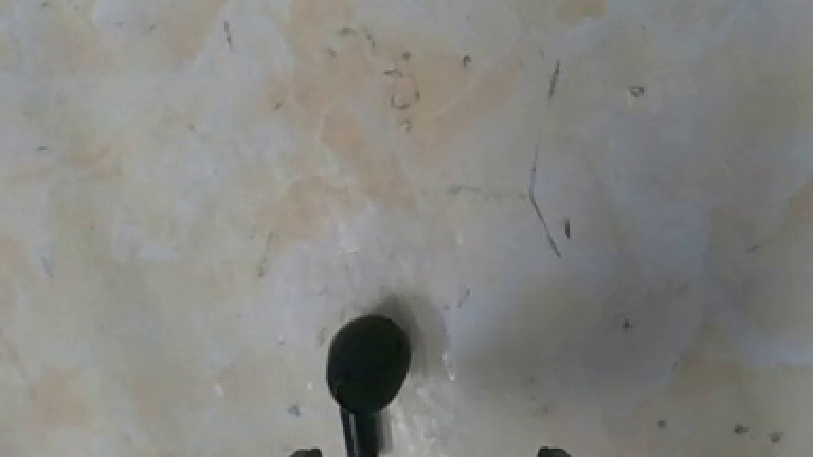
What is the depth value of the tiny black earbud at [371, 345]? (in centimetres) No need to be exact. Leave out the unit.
17
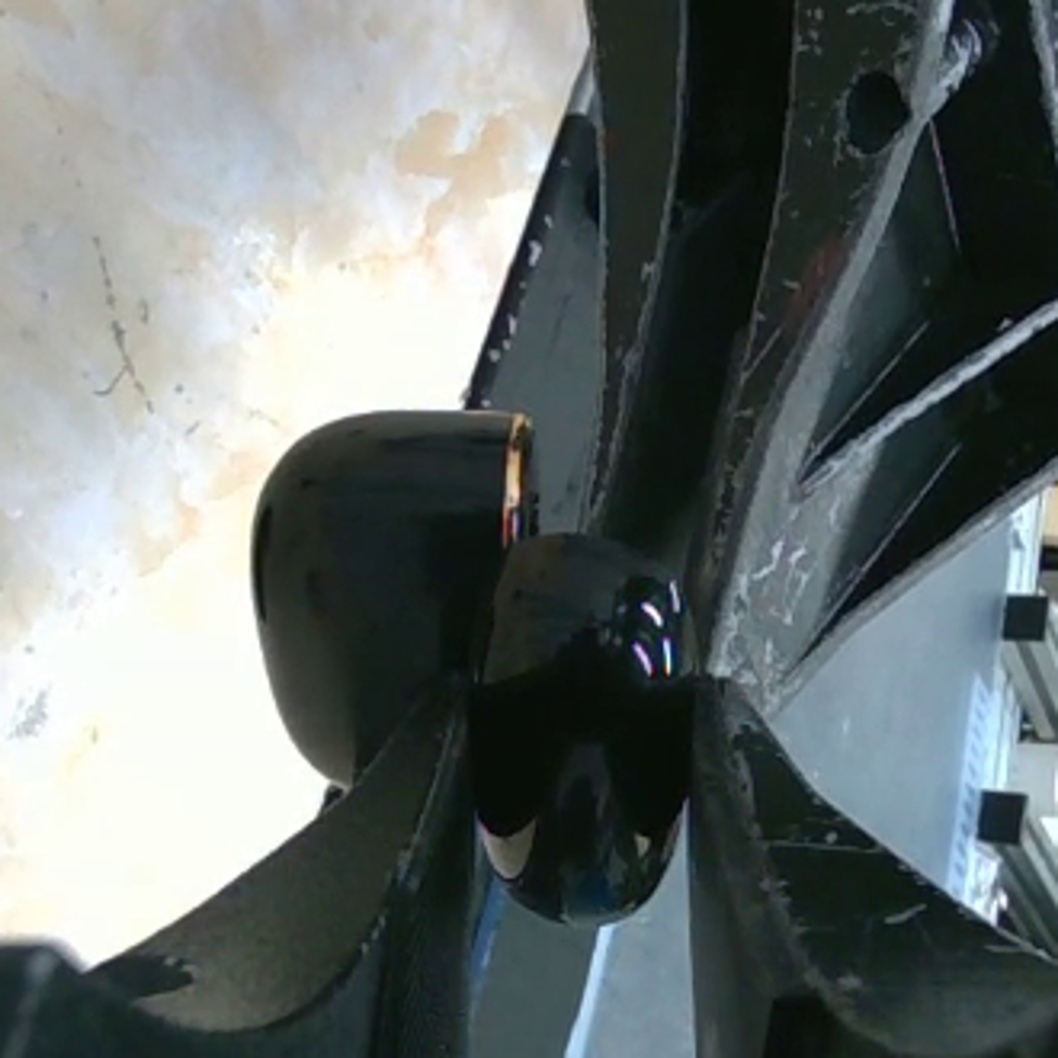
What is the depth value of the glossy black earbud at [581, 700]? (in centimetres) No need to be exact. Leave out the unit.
13
